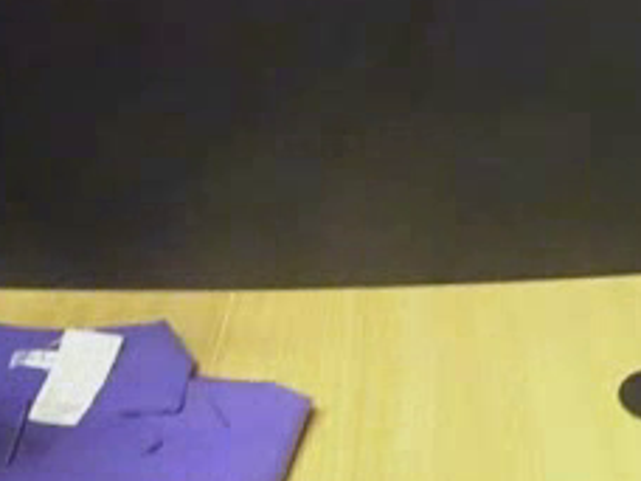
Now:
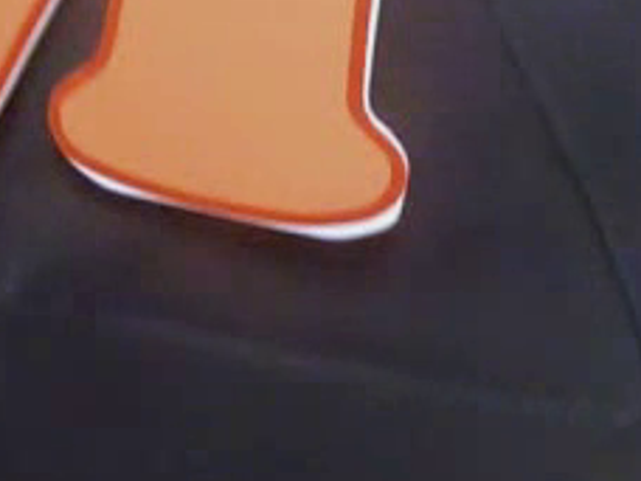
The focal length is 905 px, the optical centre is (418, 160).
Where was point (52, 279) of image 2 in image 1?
out of view
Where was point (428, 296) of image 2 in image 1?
out of view
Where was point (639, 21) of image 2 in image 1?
out of view
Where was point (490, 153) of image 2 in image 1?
out of view
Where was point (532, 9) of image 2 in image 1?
out of view
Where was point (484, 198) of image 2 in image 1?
out of view
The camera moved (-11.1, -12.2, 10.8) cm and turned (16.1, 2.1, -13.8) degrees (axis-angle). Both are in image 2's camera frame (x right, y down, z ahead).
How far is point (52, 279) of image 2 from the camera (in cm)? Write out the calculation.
Same point in image 1: out of view, so can't triangulate
Depth by eye ~ 39.8 cm
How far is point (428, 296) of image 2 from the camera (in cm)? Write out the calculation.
Same point in image 1: out of view, so can't triangulate
Depth by eye ~ 38.6 cm
